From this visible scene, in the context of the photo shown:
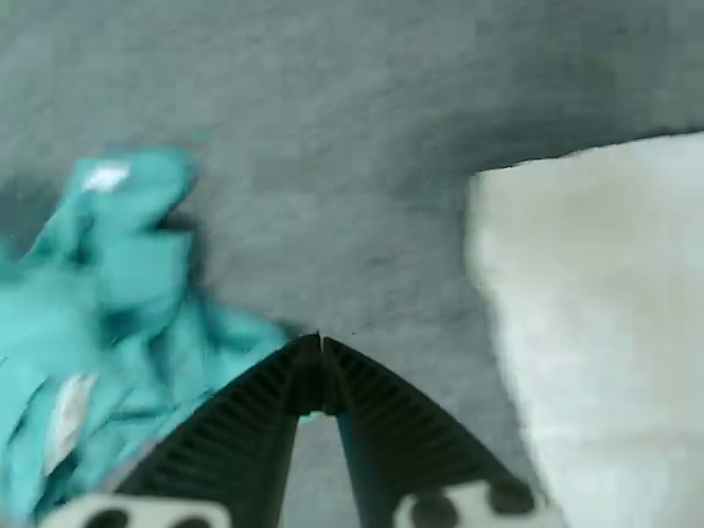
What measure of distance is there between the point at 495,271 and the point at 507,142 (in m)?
0.058

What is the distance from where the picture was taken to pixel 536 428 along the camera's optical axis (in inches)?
8.96

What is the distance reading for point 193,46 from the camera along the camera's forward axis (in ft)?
0.771

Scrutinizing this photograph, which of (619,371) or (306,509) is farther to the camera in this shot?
(306,509)

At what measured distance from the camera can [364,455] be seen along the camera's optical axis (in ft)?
0.293

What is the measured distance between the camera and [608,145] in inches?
8.52

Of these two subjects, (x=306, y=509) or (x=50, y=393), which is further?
(x=306, y=509)

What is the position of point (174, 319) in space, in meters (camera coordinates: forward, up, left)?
(0.225, -0.024, 0.079)

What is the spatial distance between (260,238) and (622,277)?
16.4cm

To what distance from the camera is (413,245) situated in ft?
0.752

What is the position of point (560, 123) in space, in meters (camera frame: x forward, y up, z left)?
(0.218, 0.062, -0.092)

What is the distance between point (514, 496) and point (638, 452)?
0.188 m

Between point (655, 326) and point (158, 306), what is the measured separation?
0.217 m

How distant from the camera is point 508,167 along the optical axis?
8.71 inches

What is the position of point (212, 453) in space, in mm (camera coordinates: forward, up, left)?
(88, -33, 24)

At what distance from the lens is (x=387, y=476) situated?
0.083 metres

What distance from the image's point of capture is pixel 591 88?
0.215 meters

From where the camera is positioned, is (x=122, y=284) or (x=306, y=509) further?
(x=306, y=509)

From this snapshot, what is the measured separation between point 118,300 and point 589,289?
205mm

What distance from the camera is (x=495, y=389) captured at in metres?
0.229

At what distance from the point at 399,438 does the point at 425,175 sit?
0.154 meters
